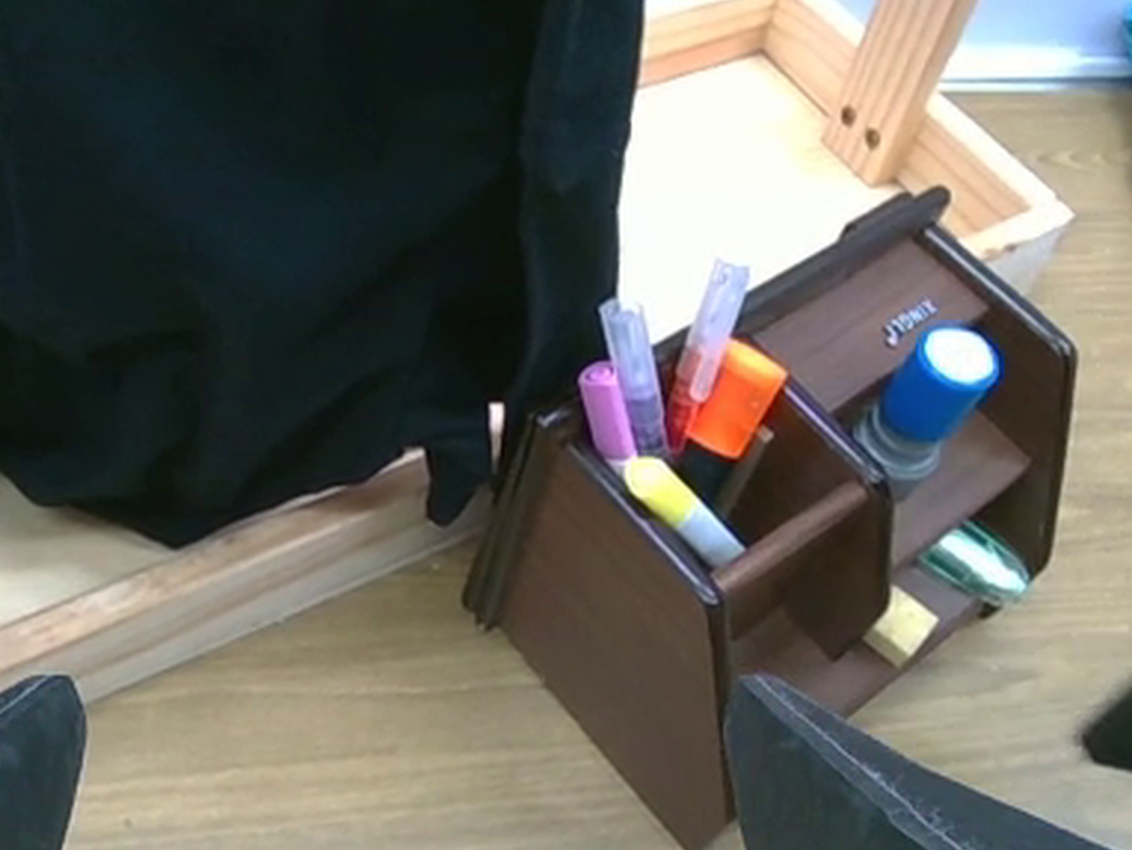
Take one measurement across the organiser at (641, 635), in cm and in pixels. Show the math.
Real span ≈ 22.5 cm
Opposite edges: (550, 688), (1024, 300)
Apparent span = √((1024 - 550)² + (688 - 300)²) = 613 px
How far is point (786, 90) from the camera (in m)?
0.674
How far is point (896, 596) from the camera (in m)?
0.436
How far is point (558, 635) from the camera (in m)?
0.438
